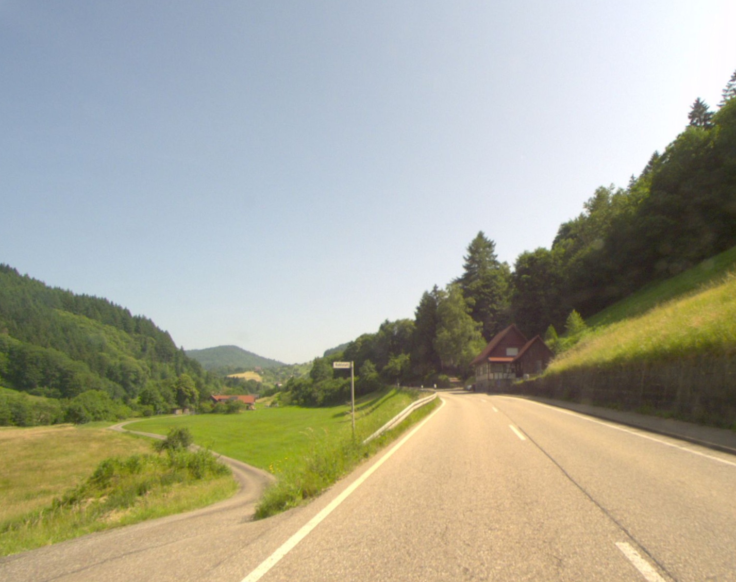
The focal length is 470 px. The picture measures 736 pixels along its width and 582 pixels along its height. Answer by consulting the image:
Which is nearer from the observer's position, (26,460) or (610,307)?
(26,460)

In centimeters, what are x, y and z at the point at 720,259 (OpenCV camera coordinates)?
(4672, -502, 5563)

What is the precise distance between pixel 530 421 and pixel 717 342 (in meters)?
7.30

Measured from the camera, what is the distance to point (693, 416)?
11.9m

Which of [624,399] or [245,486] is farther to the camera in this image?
[245,486]

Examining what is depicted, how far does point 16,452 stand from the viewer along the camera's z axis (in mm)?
75295

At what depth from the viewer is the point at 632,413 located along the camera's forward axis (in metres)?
16.7

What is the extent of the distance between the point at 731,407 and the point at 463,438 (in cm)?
719

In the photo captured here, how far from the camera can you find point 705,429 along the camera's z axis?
10732 mm

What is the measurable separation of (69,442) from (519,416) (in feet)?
302

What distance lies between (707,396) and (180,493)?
28202 mm

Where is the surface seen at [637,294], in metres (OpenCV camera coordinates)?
(43.20, -0.21, 68.95)

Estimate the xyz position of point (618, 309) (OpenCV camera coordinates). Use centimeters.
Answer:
(3589, 199, 6190)

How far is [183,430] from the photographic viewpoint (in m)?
71.8

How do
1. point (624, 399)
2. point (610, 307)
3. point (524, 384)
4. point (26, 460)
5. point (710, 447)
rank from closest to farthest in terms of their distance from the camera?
point (710, 447)
point (624, 399)
point (524, 384)
point (26, 460)
point (610, 307)

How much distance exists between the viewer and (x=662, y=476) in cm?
643

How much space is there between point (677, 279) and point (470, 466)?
215ft

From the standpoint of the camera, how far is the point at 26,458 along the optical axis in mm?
68419

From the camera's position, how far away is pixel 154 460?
40.6 meters

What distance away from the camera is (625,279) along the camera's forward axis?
72524 millimetres

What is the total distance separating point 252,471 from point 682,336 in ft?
126

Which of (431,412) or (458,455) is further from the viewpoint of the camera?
(431,412)

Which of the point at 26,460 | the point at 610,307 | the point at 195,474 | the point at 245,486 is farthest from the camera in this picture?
the point at 610,307
